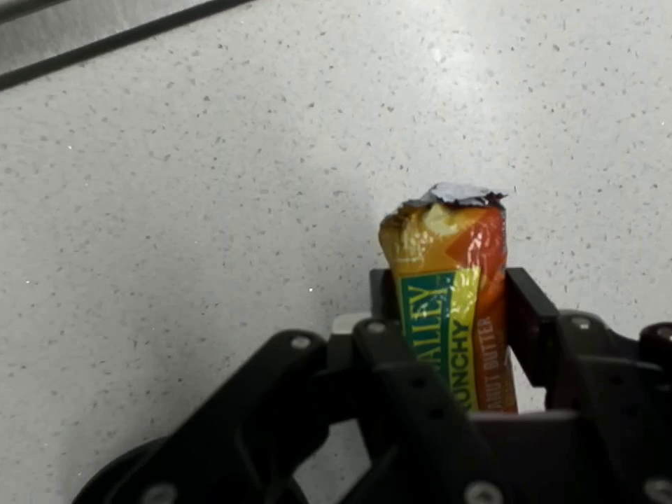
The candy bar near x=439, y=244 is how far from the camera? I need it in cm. Approximately 15.9 cm.
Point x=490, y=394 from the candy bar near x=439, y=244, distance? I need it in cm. Around 5.0 cm.
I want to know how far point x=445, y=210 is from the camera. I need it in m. I'd estimate 0.162 m.
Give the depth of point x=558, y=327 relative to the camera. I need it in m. Close to 0.123 m.
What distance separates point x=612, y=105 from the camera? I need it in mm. Its depth is about 269 mm.
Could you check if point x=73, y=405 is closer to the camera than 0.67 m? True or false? True
